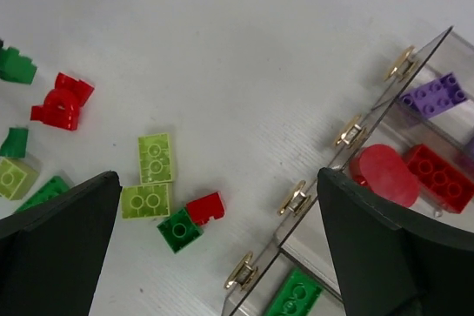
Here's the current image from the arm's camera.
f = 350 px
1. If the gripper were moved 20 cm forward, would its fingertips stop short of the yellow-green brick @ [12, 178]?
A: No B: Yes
A
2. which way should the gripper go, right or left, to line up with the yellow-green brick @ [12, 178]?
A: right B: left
B
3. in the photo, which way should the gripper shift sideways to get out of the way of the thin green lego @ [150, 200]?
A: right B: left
A
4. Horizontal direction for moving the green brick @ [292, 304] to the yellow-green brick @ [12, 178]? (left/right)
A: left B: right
A
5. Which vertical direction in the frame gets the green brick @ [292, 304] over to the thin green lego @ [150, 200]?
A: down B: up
B
